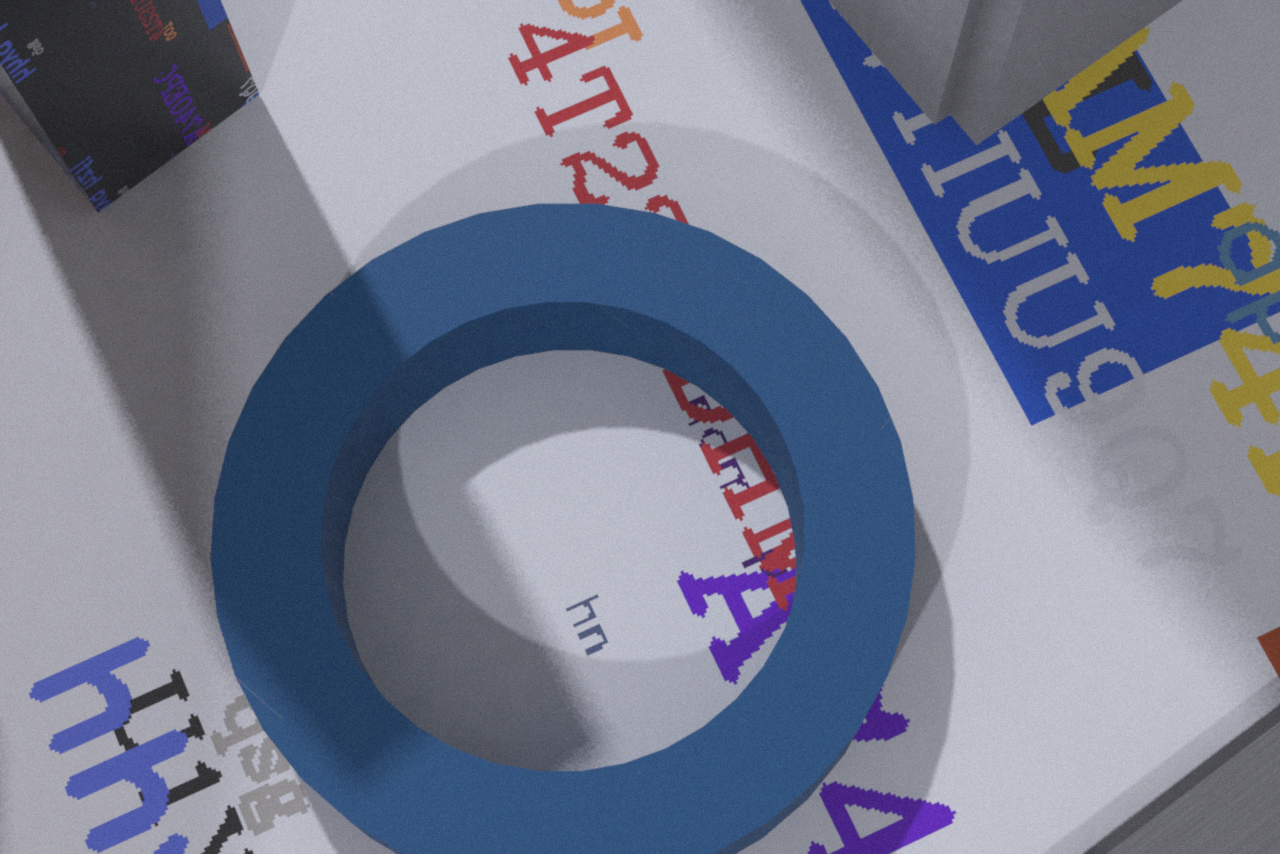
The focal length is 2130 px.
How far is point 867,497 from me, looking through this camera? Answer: 33.6cm.
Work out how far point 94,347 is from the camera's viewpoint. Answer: 37.0cm.
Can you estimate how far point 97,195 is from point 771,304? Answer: 12.0cm.
